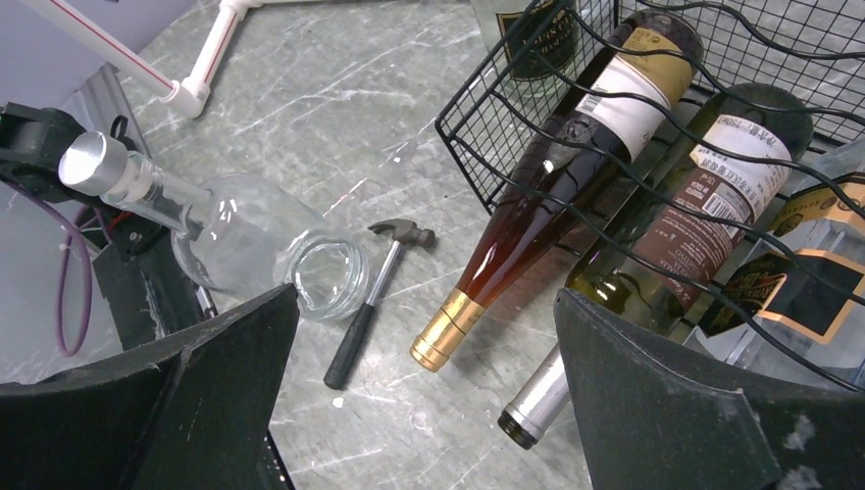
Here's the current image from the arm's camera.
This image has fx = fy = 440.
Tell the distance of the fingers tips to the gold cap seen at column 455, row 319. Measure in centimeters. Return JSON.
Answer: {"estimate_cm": 18.7}
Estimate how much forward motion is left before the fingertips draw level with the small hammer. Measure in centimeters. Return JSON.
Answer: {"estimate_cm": 19.1}
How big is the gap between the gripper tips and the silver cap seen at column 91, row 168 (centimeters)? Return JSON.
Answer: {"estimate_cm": 19.8}
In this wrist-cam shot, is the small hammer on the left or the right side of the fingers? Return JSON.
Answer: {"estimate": "left"}
